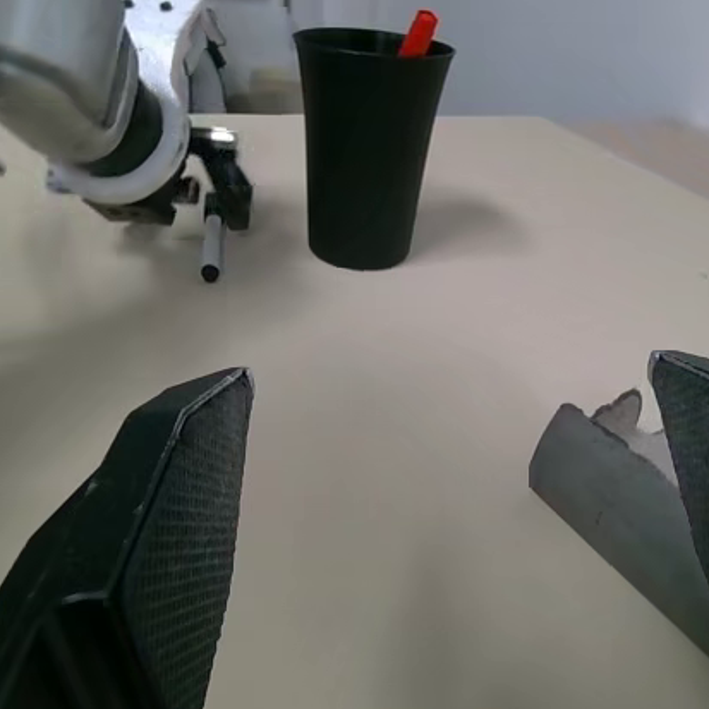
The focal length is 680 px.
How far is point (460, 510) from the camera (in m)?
0.231
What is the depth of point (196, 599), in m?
0.074
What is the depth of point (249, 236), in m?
0.401
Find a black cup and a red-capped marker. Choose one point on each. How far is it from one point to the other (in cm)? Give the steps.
Black cup: at (347, 187), depth: about 34.7 cm
Red-capped marker: at (419, 36), depth: about 31.4 cm
Gap in the image plane: about 7.2 cm
Depth gap = 34.7 - 31.4 = 3.3 cm
Total distance = sqrt(gap in the image plane^2 + depth gap^2) = sqrt(7.2^2 + 3.3^2) = 7.9 cm
